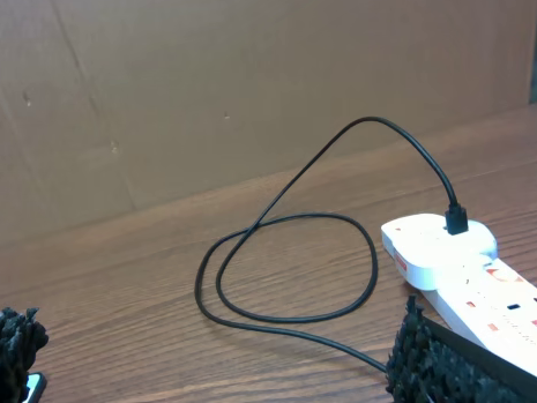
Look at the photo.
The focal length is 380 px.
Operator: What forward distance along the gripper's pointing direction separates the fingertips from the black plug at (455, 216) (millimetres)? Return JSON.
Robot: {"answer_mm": 179}
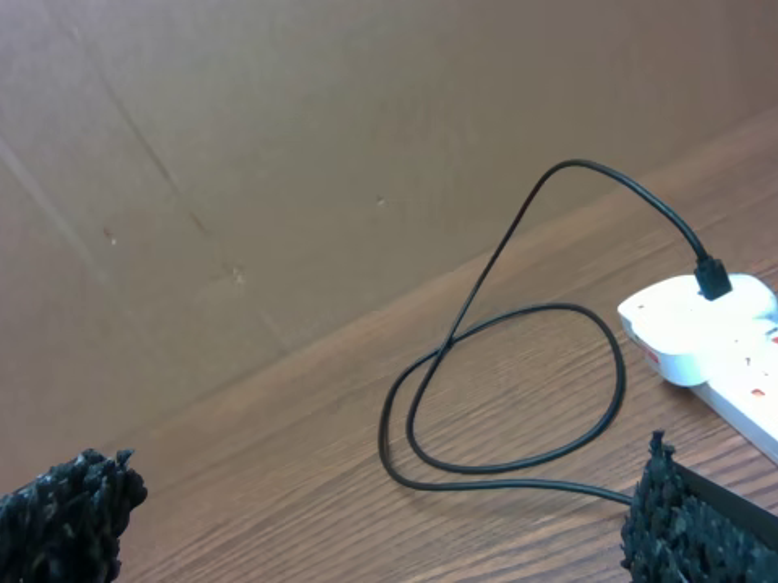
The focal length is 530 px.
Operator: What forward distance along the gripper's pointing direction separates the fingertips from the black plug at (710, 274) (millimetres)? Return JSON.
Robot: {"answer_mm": 186}
